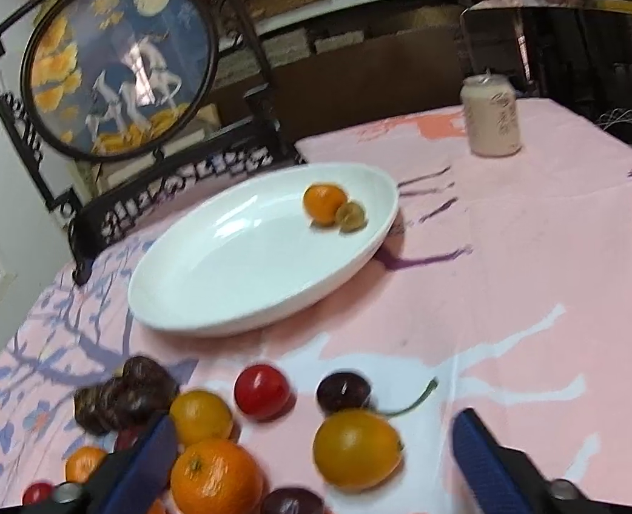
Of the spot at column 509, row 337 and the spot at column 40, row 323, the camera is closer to the spot at column 509, row 337.
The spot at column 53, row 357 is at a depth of 34.1cm.
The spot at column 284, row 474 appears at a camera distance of 16.0cm.
